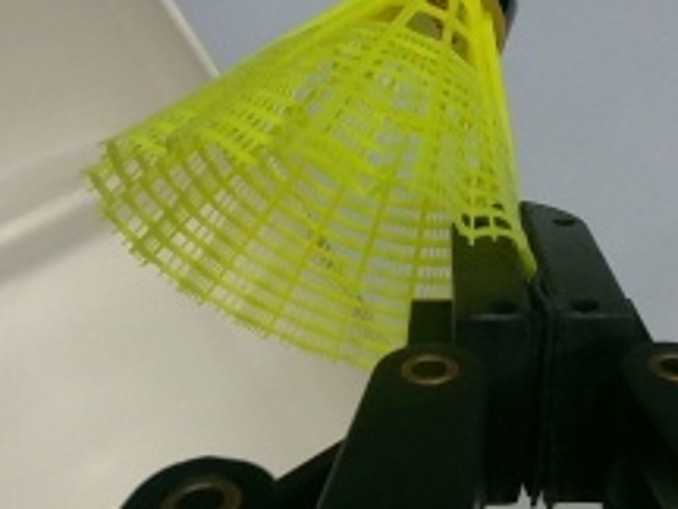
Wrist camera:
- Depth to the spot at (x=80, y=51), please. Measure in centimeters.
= 24.7
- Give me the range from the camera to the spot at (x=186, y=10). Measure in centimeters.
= 31.7
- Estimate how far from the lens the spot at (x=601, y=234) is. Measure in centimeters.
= 29.8
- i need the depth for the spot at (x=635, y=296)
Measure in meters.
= 0.291
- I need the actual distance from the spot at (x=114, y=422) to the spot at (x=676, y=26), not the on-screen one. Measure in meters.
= 0.317
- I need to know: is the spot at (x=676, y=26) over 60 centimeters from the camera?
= No.
